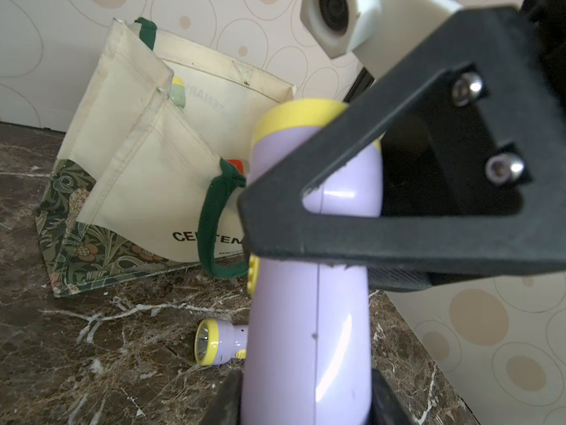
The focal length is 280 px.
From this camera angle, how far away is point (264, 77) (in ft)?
1.485

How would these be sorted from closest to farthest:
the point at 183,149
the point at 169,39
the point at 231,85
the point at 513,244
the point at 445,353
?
the point at 513,244 → the point at 183,149 → the point at 169,39 → the point at 231,85 → the point at 445,353

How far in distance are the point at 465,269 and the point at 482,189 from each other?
0.022 meters

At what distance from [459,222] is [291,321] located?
46 millimetres

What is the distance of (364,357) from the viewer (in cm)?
7.7

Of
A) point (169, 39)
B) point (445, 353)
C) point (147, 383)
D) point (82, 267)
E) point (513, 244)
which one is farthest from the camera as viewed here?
point (445, 353)

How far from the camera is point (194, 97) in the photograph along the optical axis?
440 millimetres

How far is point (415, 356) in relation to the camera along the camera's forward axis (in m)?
0.509

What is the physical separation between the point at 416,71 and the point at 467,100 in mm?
14

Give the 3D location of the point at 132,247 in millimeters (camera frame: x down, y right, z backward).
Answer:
(35, -158, -312)

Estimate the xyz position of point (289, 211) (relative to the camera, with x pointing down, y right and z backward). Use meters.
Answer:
(0.000, 0.002, -0.065)

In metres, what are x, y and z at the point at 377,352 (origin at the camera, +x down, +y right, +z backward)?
(0.226, 0.164, -0.471)

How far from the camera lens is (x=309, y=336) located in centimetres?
7.3

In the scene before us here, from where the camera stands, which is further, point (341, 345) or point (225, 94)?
point (225, 94)

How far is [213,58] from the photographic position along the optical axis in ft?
1.415

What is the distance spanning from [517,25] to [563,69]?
0.049 ft

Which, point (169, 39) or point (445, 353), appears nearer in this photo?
point (169, 39)

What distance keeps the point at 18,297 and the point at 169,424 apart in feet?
0.613

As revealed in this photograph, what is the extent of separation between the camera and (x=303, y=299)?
7.6cm

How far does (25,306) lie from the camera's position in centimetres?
28.9

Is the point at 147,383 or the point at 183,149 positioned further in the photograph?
the point at 147,383

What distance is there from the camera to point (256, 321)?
0.081 meters

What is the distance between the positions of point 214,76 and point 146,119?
0.247 m
